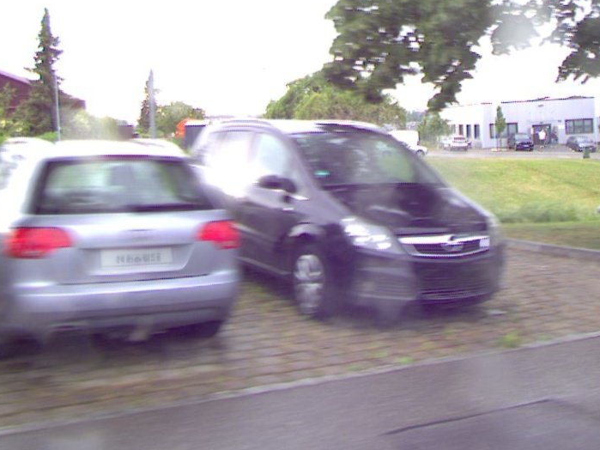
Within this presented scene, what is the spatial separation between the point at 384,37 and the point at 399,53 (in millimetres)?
326

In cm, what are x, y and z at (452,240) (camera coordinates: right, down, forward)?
(121, 11, 672)

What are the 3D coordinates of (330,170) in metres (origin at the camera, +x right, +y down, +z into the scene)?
(0.32, -0.56, 8.92)

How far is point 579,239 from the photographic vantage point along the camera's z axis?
10.9 meters

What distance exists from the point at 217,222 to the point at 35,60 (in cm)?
7166

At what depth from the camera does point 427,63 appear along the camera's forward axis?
10.5 m

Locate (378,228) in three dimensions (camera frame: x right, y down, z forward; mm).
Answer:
(635, 21, 6758)

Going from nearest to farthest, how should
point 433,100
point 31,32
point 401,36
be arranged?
point 401,36 < point 433,100 < point 31,32

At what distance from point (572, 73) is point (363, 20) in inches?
148

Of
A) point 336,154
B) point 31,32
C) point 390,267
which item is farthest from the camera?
point 31,32

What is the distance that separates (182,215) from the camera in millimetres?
5550

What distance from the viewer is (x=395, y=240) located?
668 cm

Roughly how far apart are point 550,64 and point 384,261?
5967mm

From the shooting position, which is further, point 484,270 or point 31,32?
point 31,32

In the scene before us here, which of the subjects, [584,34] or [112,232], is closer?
[112,232]

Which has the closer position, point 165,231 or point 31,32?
point 165,231

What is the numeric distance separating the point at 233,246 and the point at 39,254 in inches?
49.9

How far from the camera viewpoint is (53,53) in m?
74.1

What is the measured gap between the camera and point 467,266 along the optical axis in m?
6.70

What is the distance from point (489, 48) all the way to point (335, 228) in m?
8.12

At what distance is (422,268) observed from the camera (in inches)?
255

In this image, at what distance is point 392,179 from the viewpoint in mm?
6703

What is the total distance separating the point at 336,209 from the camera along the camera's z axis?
6682mm
